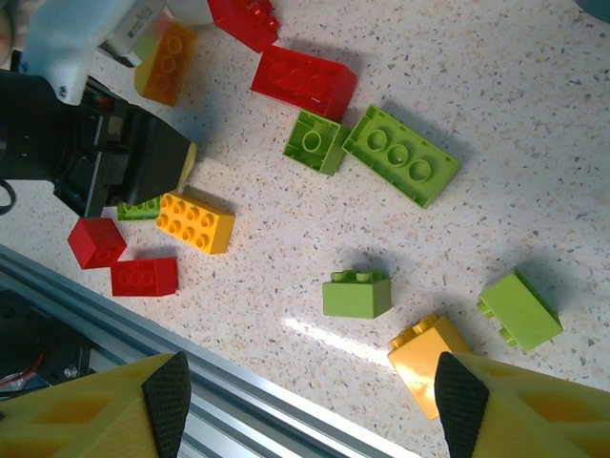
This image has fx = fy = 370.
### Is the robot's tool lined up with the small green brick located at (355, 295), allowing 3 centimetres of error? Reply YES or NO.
NO

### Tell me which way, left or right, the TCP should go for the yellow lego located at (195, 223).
Left

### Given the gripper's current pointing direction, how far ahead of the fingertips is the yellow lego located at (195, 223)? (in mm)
About 191 millimetres

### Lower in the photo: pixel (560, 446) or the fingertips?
Pixel (560, 446)

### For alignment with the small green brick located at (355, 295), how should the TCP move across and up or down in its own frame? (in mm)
Right 25 millimetres; down 52 millimetres

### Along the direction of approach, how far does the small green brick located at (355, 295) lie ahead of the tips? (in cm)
About 10.4 centimetres

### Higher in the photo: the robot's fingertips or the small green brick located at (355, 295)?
The small green brick located at (355, 295)

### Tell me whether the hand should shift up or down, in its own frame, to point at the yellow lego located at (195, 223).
Down

